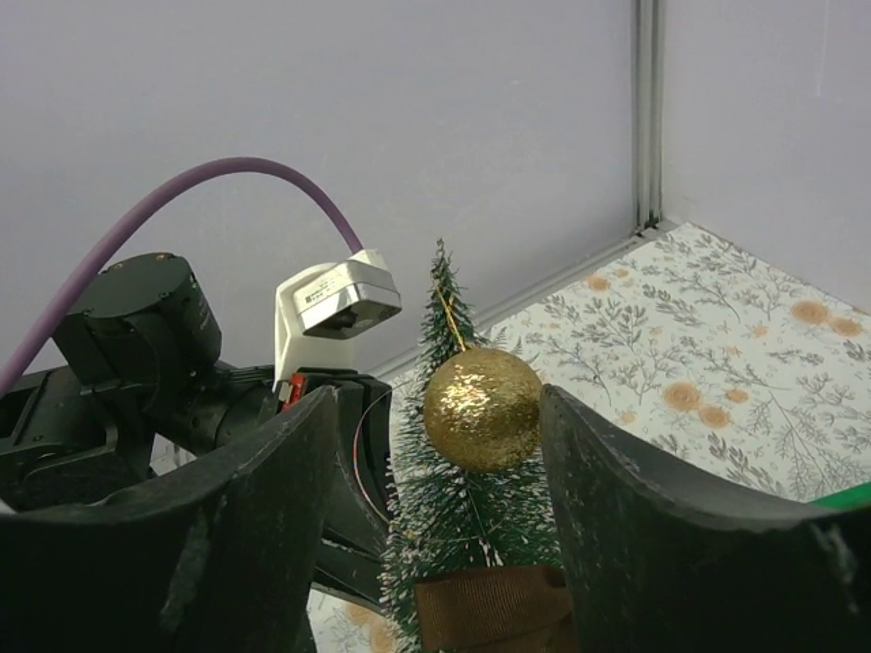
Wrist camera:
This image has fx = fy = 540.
1. Is the ribbed gold ball at column 482, row 395 over 70 millimeters across?
(A) Yes (B) No
(B)
2. If someone slid the ribbed gold ball at column 482, row 395 over to the tree at column 457, row 520, would it travel up or down in the frame?
(A) up (B) down
(B)
